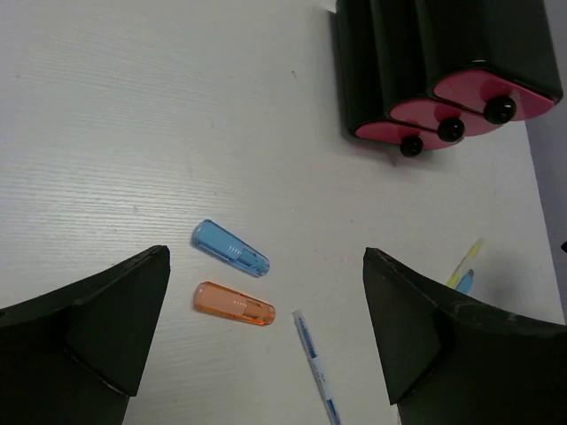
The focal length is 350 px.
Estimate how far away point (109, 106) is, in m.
0.32
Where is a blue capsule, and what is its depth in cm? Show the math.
Position in the image: (231, 249)
Opposite edges: (194, 229), (269, 267)
Size in pixels = √((269 - 194)² + (267 - 229)²) = 84 px
Physical size ≈ 8.7 cm
Depth = focal length · physical size / size in pixels = 350 · 8.7 / 84 = 36.2 cm
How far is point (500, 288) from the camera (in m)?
0.58
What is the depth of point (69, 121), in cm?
30.4
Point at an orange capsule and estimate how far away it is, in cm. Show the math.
Position in the image: (235, 304)
Opposite edges: (230, 319), (239, 292)
Size in pixels = √((239 - 230)² + (319 - 292)²) = 28 px
Physical size ≈ 2.7 cm
Depth = focal length · physical size / size in pixels = 350 · 2.7 / 28 = 33.8 cm
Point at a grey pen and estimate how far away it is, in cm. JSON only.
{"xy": [316, 363], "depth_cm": 37.5}
